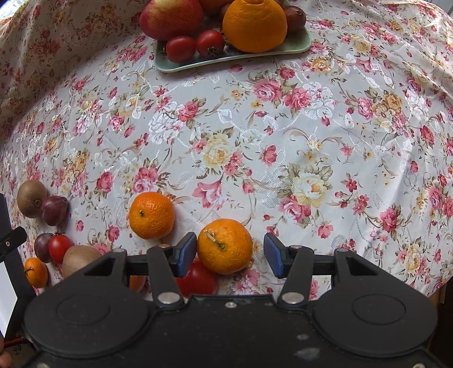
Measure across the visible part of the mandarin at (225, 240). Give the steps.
Real size ≈ 3.7 cm
Endpoints: (225, 218), (225, 275)
Size in the image = 275 − 218 = 57 px
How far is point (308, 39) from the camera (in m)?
0.19
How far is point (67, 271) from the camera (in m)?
0.14
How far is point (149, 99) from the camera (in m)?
0.20
